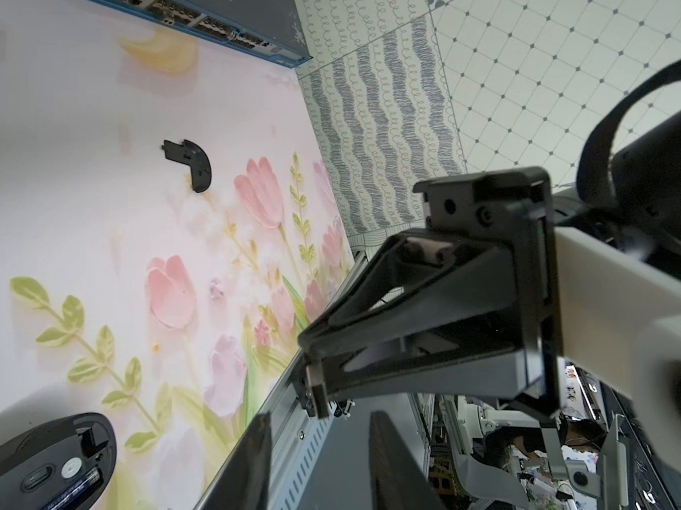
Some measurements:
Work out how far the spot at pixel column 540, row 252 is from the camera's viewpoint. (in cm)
Looks like 13.5 centimetres.
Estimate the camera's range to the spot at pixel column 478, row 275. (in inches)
About 5.0 inches from the camera.
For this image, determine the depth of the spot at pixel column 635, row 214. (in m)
The depth is 0.159 metres.
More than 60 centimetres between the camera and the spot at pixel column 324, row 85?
Yep.
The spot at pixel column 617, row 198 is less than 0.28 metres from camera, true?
Yep.
